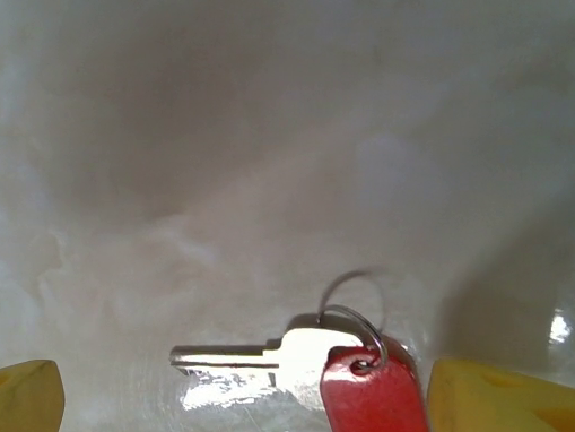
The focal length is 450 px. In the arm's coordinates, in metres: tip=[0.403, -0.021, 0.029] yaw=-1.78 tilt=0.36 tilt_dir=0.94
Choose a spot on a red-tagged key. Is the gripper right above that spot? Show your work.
Red-tagged key: at (261, 357)
Where the gripper would land: (271, 330)
Offset right in the image ≈ -0.002 m
Offset up in the image ≈ -0.009 m
Image right, in the arm's axes = (cos(yaw), sin(yaw)) = (cos(-1.78), sin(-1.78)) = (-0.208, -0.978)
Image up, in the arm's axes = (-sin(yaw), cos(yaw)) = (0.978, -0.208)
Move = offset right × image right + offset up × image up = -0.002 × (-0.208, -0.978) + (-0.009) × (0.978, -0.208) = (-0.008, 0.004) m
Target = tip + move = (0.403, -0.021) + (-0.008, 0.004) = (0.395, -0.017) m
Length of the move = √((-0.008)² + 0.004²) = 0.009 m
Lined up (within 0.02 m)? 0.009 < 0.02, so yes
